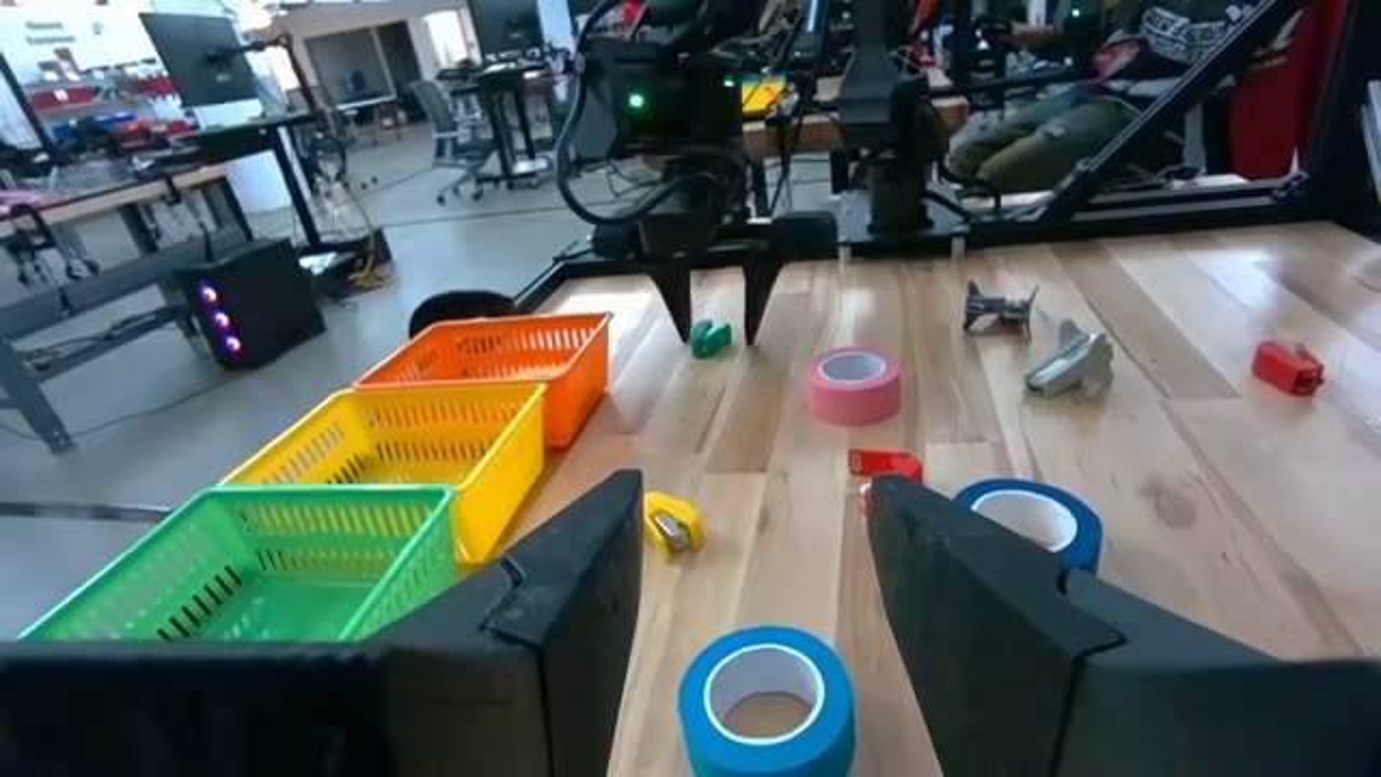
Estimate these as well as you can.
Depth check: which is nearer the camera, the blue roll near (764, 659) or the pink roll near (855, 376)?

blue roll

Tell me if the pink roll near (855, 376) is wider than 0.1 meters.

no

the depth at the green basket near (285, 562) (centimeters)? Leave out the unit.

37.0

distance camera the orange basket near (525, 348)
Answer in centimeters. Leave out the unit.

54.0

